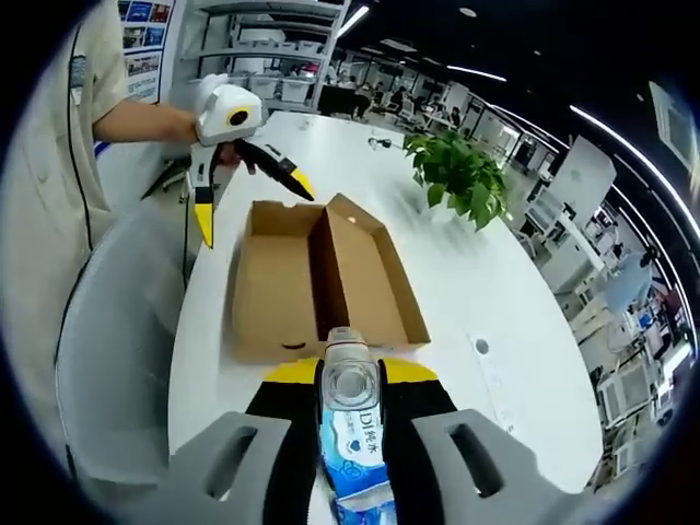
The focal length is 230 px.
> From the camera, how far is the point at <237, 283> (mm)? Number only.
314
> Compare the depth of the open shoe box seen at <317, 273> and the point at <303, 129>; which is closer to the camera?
open shoe box seen at <317, 273>
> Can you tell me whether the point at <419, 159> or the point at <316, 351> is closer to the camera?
point at <316, 351>
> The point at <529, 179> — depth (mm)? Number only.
4060
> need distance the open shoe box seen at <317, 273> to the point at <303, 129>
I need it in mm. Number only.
1000
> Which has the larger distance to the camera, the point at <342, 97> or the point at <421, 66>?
point at <421, 66>
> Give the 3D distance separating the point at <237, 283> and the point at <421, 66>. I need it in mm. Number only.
7166
